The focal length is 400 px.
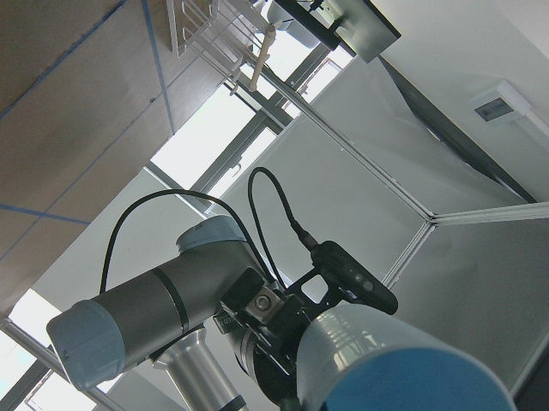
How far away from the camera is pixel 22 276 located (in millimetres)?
1075

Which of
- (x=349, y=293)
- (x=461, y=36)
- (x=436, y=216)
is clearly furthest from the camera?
(x=461, y=36)

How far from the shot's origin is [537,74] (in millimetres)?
2203

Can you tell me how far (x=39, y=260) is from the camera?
1.100 meters

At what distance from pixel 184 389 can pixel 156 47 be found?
0.619 metres

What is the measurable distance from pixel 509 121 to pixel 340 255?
2679 millimetres

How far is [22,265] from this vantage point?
1.007 meters

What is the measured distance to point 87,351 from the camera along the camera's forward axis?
35.0cm

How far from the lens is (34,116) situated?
586 millimetres

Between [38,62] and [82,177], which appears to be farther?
[82,177]

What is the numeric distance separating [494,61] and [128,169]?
2.200m

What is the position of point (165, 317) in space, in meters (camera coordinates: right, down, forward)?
(-0.107, 0.108, 0.392)

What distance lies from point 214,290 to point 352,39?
1.075 m

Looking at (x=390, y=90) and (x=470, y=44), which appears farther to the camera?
(x=390, y=90)

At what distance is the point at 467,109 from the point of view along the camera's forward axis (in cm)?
281.8

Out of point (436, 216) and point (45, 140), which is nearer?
point (45, 140)

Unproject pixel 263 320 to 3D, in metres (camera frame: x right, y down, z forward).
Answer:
(-0.006, 0.065, 0.230)

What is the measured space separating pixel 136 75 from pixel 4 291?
27.54 inches

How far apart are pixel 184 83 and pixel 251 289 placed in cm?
92.7

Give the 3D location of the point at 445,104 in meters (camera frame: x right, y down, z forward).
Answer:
(1.260, -0.762, 2.944)

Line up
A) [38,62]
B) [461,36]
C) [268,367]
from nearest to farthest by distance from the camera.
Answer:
[268,367] < [38,62] < [461,36]

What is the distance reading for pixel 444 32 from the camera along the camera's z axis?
2410mm

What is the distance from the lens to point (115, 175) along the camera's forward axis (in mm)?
1117
